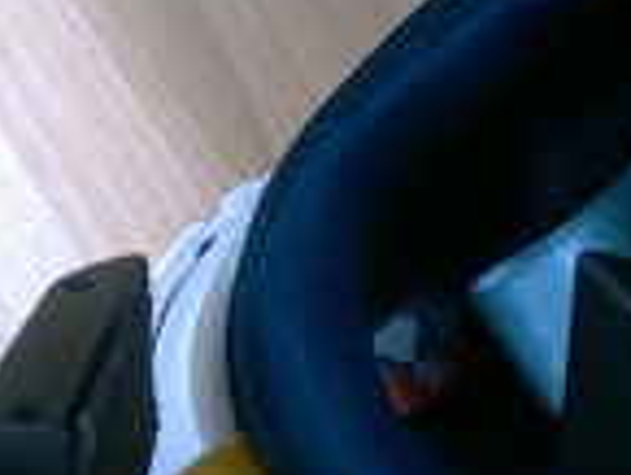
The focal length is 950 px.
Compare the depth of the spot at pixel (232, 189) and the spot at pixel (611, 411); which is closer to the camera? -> spot at pixel (611, 411)
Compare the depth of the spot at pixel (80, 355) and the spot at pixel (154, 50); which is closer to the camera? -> spot at pixel (80, 355)
